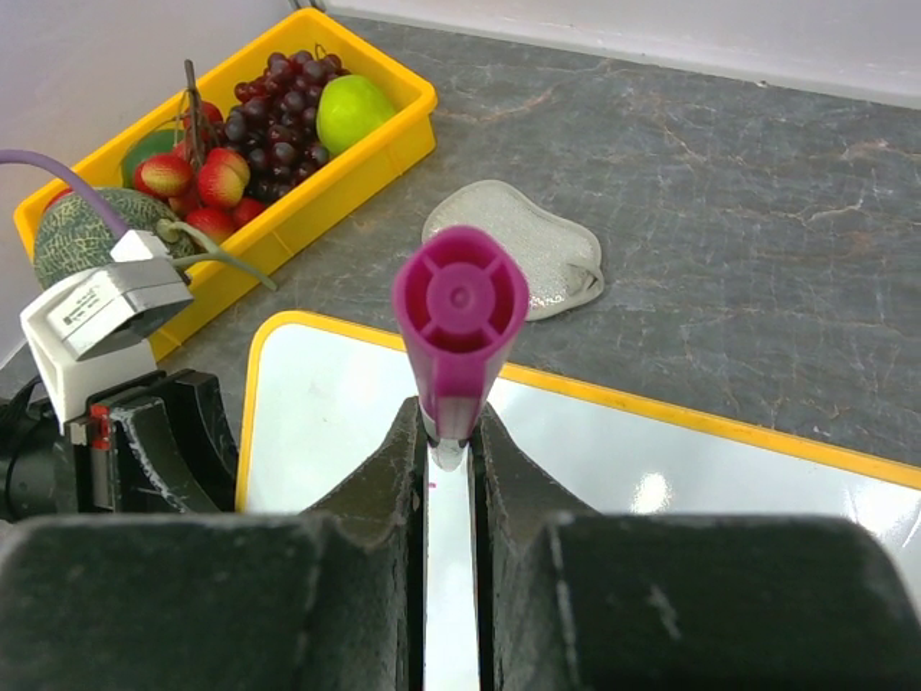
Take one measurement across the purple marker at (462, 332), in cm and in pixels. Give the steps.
Real span ~ 1.4 cm
Endpoints: (406, 348), (525, 315)
Span in pixels = sqrt((525 - 406)**2 + (348 - 315)**2) = 123 px
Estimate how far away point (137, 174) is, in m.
0.50
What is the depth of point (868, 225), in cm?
39.9
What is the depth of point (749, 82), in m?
0.49
